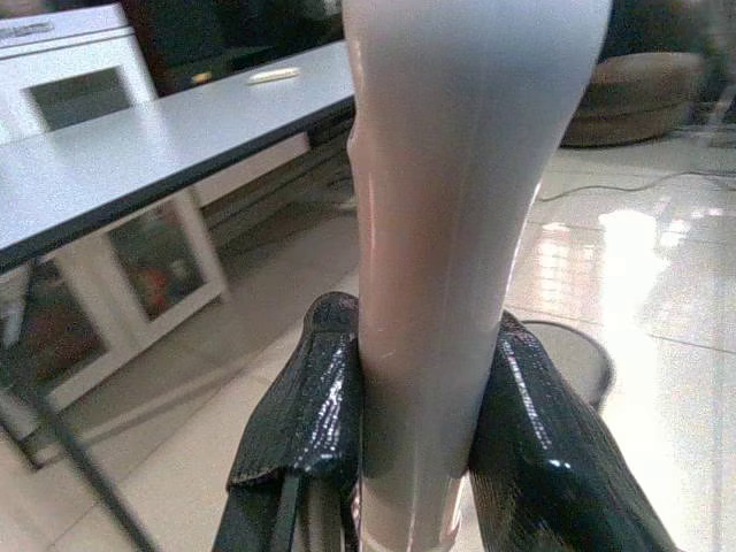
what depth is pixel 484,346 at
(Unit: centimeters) around 6.8 centimeters
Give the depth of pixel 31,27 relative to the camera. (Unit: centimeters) around 103.9 centimeters
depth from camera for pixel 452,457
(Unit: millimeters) around 79 millimeters
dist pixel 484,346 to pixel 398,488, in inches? around 1.2 inches
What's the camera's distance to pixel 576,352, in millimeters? around 833 millimeters
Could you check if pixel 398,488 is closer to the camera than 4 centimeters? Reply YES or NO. NO
